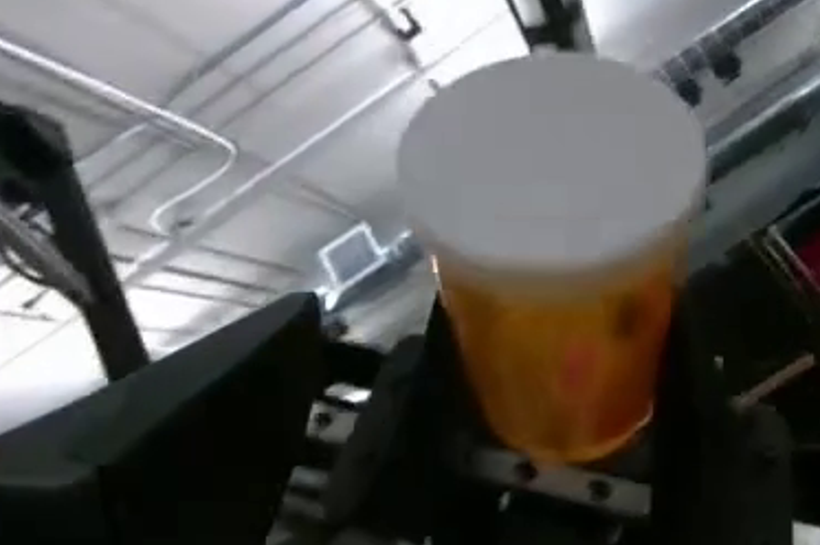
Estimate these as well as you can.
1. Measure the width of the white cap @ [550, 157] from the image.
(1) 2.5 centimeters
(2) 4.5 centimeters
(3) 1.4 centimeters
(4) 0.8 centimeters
(2)
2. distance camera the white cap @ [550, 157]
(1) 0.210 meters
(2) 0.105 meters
(2)
